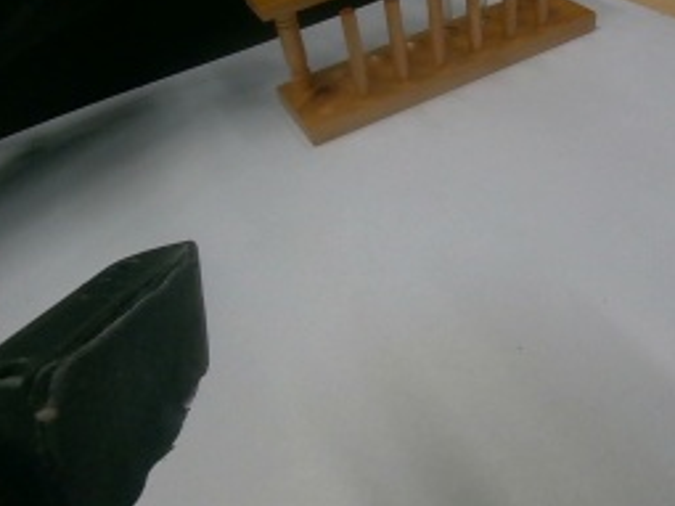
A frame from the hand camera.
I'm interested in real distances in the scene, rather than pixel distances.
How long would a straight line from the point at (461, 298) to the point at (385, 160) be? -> Measured in 3D, the distance from the point at (461, 298) to the point at (385, 160) is 12.2 cm.
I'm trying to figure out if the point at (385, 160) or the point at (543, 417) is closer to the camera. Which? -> Between the point at (385, 160) and the point at (543, 417), the one that comes first in depth is the point at (543, 417).
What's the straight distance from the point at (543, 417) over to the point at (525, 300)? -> The point at (525, 300) lies at a distance from the point at (543, 417) of about 5.9 cm.
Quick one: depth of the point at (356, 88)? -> The estimated depth of the point at (356, 88) from the camera is 39.1 cm.
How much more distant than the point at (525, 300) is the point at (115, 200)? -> The point at (115, 200) sits deeper in the scene than the point at (525, 300), by 12.9 cm.
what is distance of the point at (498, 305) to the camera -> The distance between the lens and the point at (498, 305) is 26.3 cm.
